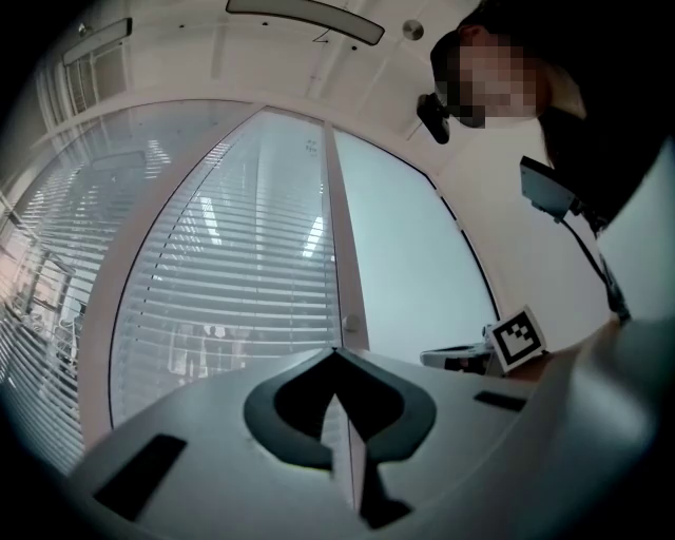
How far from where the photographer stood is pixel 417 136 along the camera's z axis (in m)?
1.71

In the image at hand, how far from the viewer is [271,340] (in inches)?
8.87

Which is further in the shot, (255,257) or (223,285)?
(255,257)

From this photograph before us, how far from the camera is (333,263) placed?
33.3 centimetres

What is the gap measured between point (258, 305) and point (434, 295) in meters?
0.49

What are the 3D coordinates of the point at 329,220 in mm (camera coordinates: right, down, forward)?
(-23, -123, 387)

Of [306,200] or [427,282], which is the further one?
[427,282]

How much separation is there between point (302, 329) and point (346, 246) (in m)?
0.20

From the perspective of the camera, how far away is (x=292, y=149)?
19.62 inches

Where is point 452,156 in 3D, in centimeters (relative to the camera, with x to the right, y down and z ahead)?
(117.3, -116.5, 121.6)

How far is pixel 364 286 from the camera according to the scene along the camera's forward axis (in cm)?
36.2

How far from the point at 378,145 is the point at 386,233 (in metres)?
0.94

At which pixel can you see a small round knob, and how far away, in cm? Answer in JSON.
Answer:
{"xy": [350, 325], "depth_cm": 27.2}

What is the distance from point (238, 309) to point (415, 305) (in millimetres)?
415

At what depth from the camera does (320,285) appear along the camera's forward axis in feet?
0.98

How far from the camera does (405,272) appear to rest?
452 mm

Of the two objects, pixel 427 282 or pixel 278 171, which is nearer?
pixel 278 171

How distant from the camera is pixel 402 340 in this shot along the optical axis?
344 millimetres
